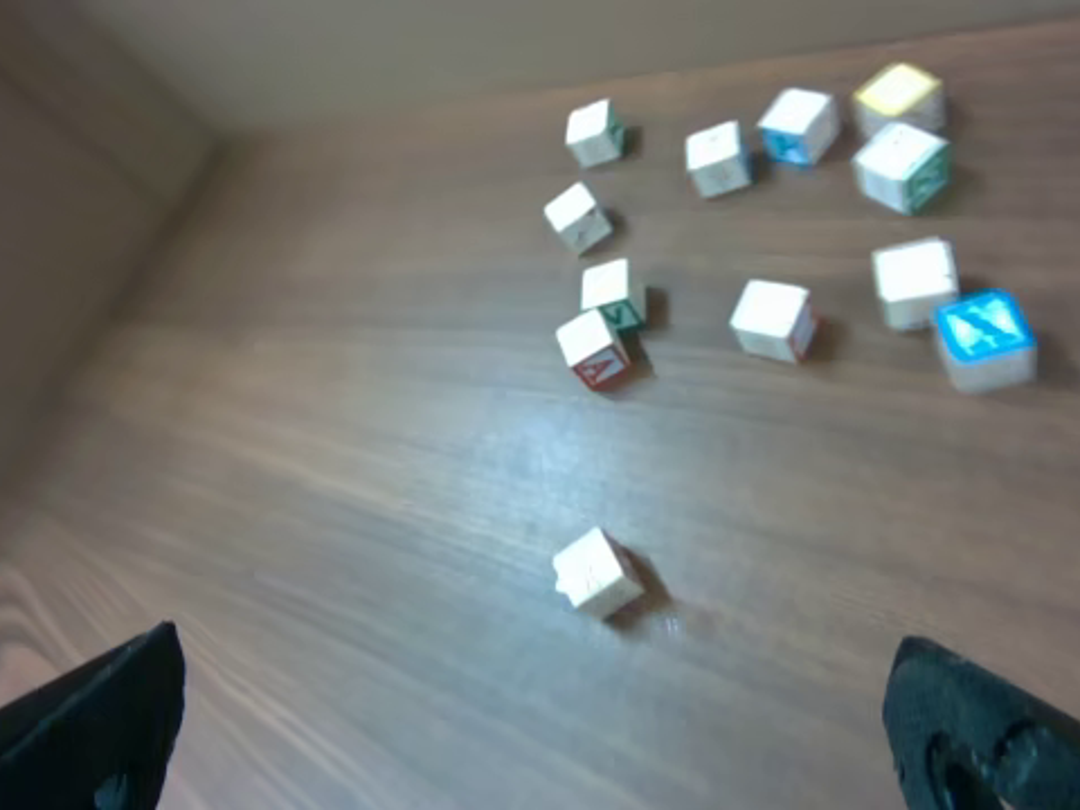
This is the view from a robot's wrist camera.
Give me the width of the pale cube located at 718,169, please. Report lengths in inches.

Just about 1.4 in.

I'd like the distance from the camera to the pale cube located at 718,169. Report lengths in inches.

Close to 17.9 in.

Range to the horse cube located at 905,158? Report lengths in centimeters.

Its depth is about 38.0 cm.

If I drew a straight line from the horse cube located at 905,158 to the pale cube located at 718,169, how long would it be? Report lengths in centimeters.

roughly 11.0 cm

